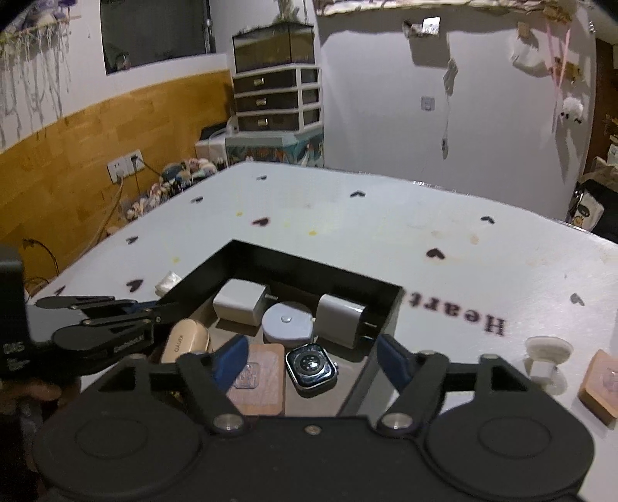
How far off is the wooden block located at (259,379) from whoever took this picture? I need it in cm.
22.9 centimeters

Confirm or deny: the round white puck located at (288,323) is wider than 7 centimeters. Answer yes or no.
No

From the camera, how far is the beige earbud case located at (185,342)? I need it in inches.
9.3 inches

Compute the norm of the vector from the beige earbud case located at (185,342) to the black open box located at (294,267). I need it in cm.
12.9 centimeters

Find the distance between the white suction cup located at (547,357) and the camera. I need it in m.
0.192 meters

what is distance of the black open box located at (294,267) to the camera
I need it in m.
0.288 meters

